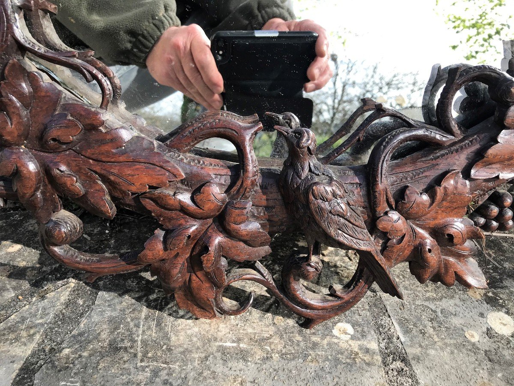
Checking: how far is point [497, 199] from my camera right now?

about 43.6 centimetres

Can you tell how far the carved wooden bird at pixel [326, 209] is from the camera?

about 34.4 centimetres

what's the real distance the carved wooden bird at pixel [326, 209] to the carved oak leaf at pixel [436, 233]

about 10.7 centimetres

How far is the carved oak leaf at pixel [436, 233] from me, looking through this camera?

about 39.2 centimetres

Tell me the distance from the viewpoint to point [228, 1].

about 56.0 centimetres

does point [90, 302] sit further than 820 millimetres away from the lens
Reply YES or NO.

NO

